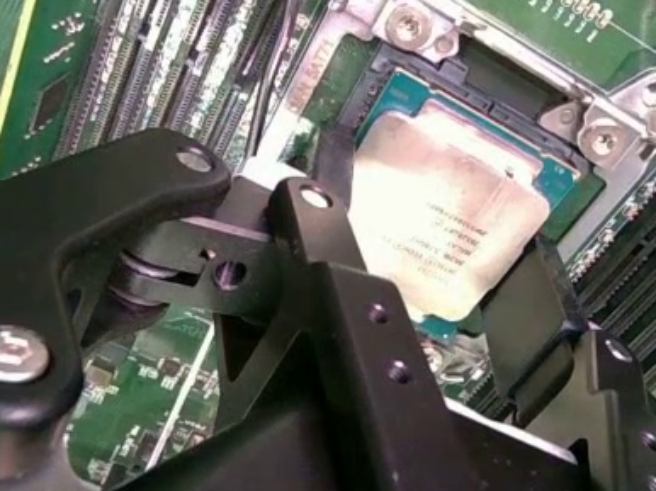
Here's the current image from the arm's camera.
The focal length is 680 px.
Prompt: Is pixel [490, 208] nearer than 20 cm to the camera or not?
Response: Yes.

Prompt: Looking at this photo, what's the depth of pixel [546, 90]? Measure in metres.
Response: 0.136 m.

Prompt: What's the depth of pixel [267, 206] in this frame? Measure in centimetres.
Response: 11.7 cm.

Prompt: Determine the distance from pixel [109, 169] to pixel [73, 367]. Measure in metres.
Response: 0.038 m.

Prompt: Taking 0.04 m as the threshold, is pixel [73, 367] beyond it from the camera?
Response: Yes.

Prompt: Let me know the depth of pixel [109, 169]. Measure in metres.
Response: 0.098 m.

